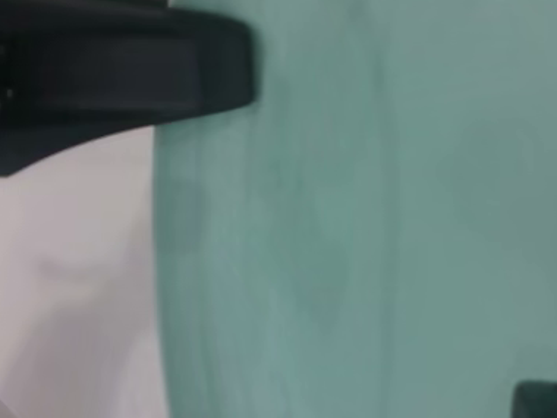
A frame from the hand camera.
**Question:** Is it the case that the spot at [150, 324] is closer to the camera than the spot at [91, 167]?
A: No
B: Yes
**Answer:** B

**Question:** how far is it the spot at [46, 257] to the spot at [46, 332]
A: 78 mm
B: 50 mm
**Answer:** B

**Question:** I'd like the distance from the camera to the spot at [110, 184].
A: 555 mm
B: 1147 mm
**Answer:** A

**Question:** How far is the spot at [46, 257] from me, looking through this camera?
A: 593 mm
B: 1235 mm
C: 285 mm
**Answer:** A

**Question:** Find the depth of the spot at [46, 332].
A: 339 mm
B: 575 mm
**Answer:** B

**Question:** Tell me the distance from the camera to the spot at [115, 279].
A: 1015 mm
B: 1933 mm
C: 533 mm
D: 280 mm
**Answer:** C

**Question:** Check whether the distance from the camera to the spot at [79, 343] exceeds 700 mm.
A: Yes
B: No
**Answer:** B

